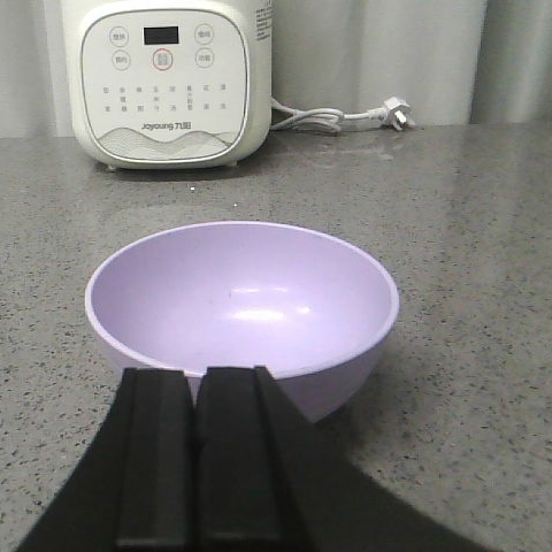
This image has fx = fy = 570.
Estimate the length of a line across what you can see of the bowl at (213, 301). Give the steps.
Real size ≈ 12.8 cm
Opposite edges: (93, 274), (383, 341)
Apparent size = sqrt((383 - 93)^2 + (341 - 274)^2) = 298 px
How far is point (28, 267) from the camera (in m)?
0.402
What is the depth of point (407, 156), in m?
0.593
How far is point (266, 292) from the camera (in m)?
0.302
